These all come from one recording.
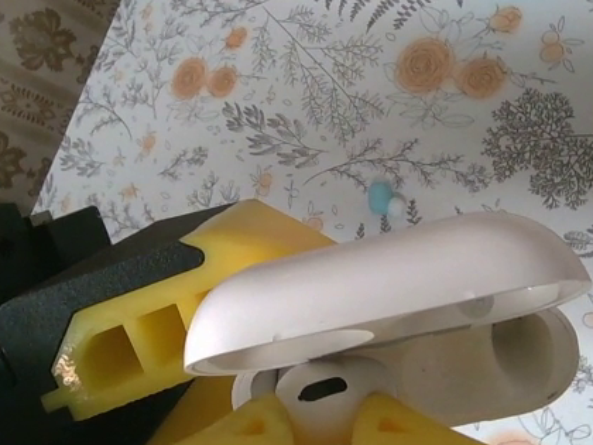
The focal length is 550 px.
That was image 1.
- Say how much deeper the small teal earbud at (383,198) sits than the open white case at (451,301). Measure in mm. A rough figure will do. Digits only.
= 276
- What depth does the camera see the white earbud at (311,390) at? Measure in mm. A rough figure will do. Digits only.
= 89
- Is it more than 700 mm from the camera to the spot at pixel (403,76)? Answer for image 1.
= no
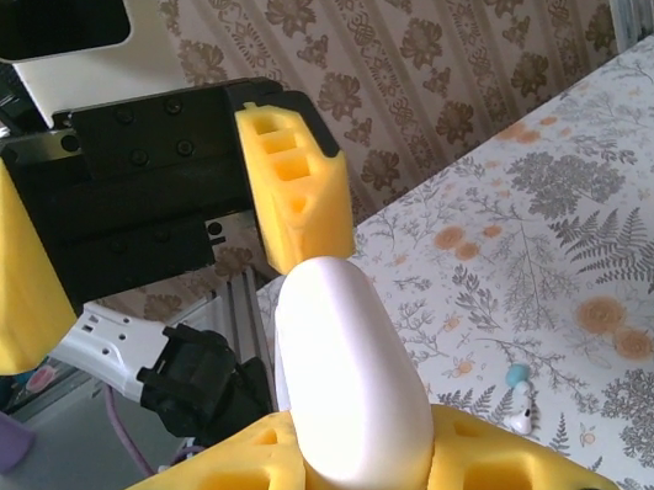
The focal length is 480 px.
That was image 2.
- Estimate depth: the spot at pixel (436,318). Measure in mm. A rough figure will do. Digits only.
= 512
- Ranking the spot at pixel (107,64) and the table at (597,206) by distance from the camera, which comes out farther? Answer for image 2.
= table at (597,206)
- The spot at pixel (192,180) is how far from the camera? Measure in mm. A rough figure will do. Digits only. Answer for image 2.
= 172
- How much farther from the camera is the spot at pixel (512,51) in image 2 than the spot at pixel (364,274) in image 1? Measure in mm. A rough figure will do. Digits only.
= 658
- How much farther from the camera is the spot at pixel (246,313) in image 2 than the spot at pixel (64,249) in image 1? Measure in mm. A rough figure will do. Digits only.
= 561
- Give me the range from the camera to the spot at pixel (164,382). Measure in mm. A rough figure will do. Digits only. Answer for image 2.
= 433
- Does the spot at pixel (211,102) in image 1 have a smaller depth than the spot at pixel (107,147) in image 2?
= no
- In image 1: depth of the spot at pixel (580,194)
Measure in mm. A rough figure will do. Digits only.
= 295
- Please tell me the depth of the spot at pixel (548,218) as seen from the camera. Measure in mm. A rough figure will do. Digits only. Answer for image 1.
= 302
